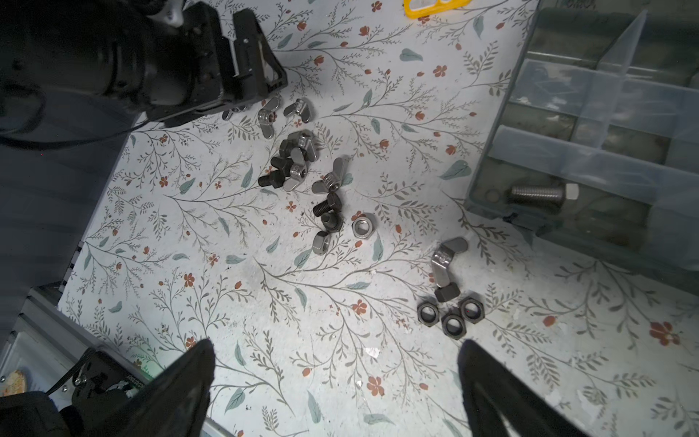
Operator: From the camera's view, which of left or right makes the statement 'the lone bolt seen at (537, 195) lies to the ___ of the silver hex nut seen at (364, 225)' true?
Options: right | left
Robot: right
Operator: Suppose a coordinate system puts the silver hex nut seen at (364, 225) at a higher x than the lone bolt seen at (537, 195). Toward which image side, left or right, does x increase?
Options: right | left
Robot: left
